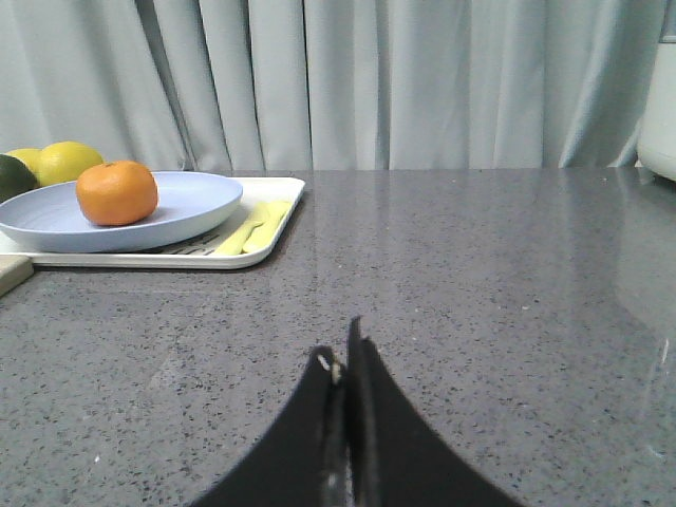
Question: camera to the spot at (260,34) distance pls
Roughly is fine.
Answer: 0.70 meters

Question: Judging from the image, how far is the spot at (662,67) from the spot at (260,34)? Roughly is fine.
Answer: 0.49 meters

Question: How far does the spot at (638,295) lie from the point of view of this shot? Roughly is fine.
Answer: 0.37 meters

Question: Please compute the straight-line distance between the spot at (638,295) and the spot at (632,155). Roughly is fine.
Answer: 0.43 meters

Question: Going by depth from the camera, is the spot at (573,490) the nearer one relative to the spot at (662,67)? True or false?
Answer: True

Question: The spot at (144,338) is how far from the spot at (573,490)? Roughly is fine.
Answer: 0.25 meters

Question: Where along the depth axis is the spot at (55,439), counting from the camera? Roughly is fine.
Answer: 0.25 meters

